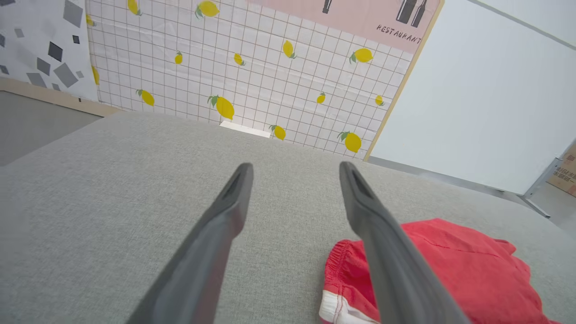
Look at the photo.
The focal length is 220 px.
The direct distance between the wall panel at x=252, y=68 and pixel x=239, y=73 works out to 2.3 in.
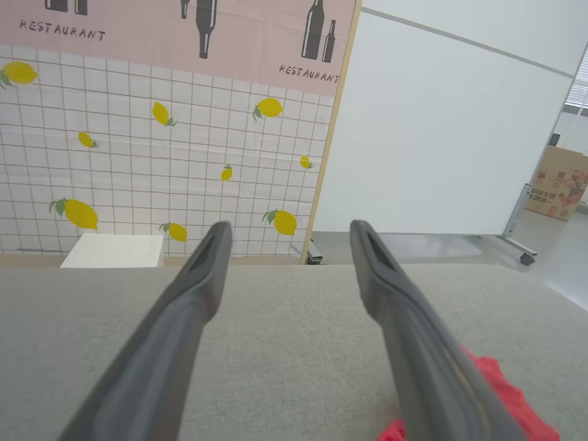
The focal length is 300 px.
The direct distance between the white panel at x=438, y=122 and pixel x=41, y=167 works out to 51.4 in.
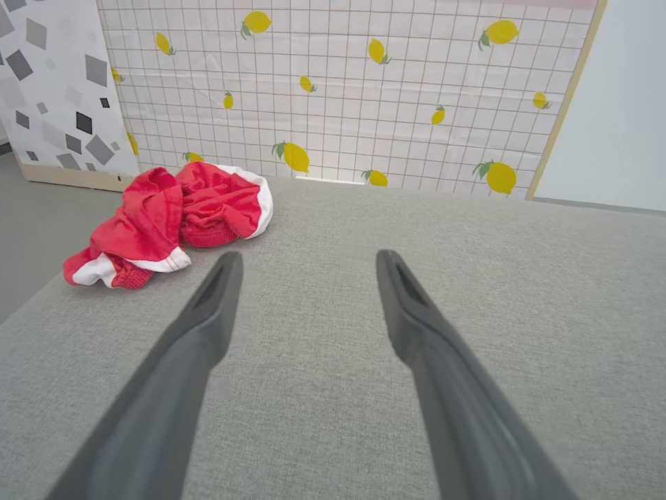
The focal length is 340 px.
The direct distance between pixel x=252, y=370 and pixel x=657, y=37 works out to 49.4 in.
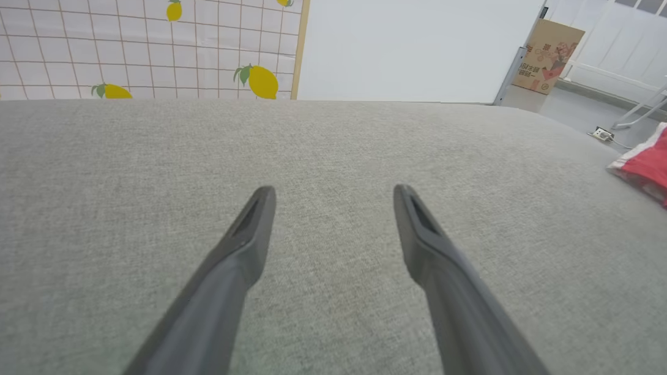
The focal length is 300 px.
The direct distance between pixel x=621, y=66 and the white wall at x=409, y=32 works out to 114.1 in.
